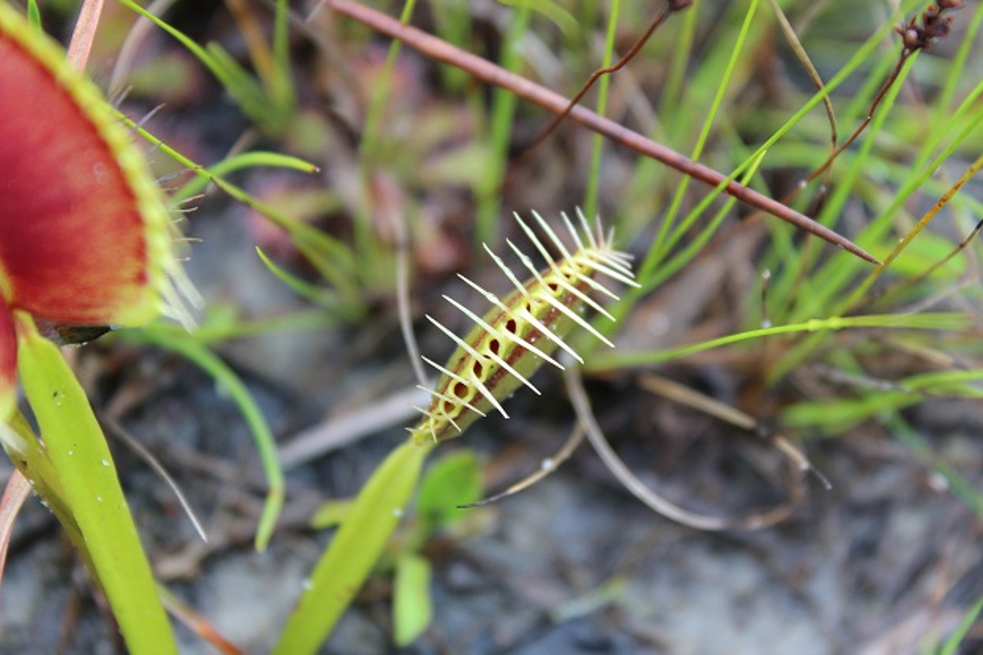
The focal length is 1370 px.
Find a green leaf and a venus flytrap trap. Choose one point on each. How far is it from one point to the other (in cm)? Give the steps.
Green leaf: at (243, 406), depth ≈ 12.8 cm
Venus flytrap trap: at (521, 327), depth ≈ 10.4 cm
Gap across the image ≈ 2.7 cm
Depth gap = 12.8 − 10.4 = 2.4 cm
Straight-line distance = √(gap across the image² + depth gap²) = √(2.7² + 2.4²) = 3.6 cm
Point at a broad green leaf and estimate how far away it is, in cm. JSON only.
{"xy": [448, 488], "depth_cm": 13.1}
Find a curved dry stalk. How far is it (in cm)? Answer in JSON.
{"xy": [644, 490], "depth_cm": 14.2}
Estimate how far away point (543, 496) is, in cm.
14.7
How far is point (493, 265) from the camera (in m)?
0.150
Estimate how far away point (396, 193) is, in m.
0.150
